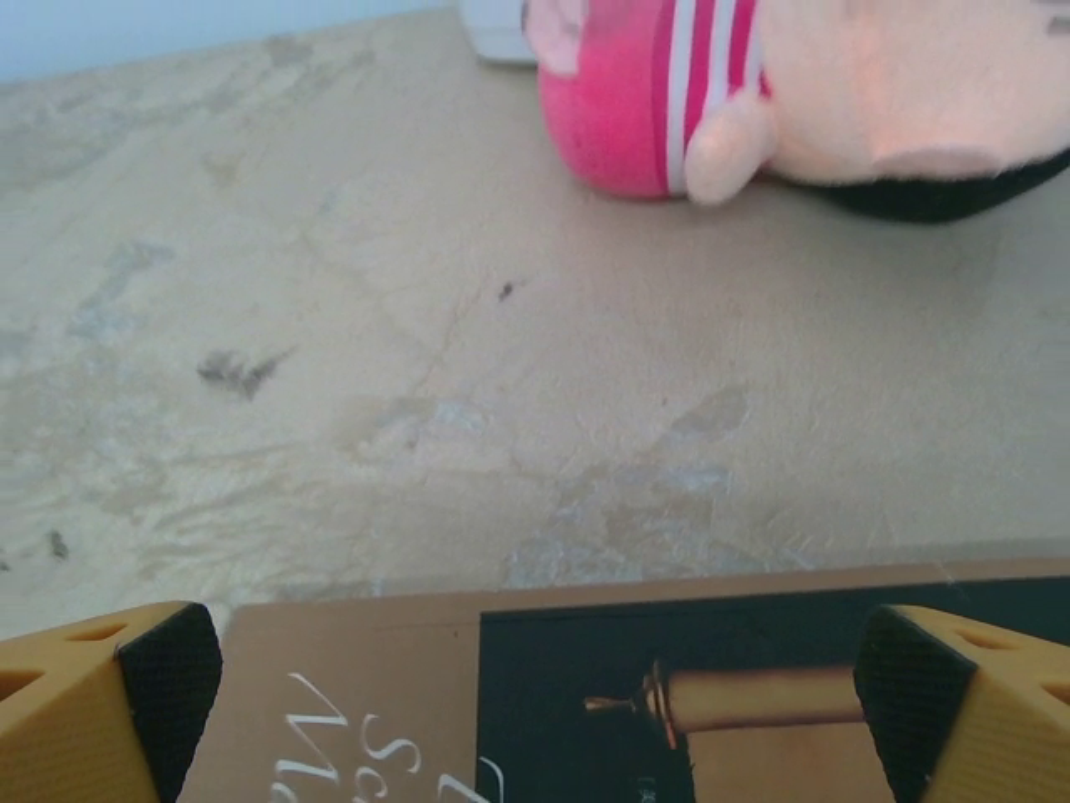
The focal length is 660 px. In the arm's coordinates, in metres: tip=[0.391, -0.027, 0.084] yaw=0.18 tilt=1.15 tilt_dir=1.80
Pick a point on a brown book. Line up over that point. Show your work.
Brown book: pixel (669, 703)
Where the gripper would land: (564, 726)
Offset right in the image ~ 0.022 m
Offset up in the image ~ 0.004 m
Image right, in the arm's axes = (cos(yaw), sin(yaw)) = (cos(0.18), sin(0.18)) = (0.984, 0.179)
Image up, in the arm's axes = (-sin(yaw), cos(yaw)) = (-0.179, 0.984)
Move = offset right * image right + offset up * image up = 0.022 * (0.984, 0.179) + 0.004 * (-0.179, 0.984) = (0.021, 0.008) m
Target = tip + move = (0.391, -0.027) + (0.021, 0.008) = (0.412, -0.019) m
Distance to move = sqrt(0.021**2 + 0.008**2) = 0.022 m
Lined up before the move (within 0.02 m)? 0.022 >= 0.02, so no
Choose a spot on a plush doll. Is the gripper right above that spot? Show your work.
Plush doll: pixel (753, 84)
Where the gripper would land: (564, 726)
Offset right in the image ~ 0.064 m
Offset up in the image ~ 0.166 m
Image right, in the arm's axes = (cos(yaw), sin(yaw)) = (cos(0.18), sin(0.18)) = (0.984, 0.179)
Image up, in the arm's axes = (-sin(yaw), cos(yaw)) = (-0.179, 0.984)
Move = offset right * image right + offset up * image up = 0.064 * (0.984, 0.179) + 0.166 * (-0.179, 0.984) = (0.033, 0.175) m
Target = tip + move = (0.391, -0.027) + (0.033, 0.175) = (0.424, 0.148) m
Distance to move = sqrt(0.033**2 + 0.175**2) = 0.178 m
Lined up (within 0.02 m)? 0.178 >= 0.02, so no
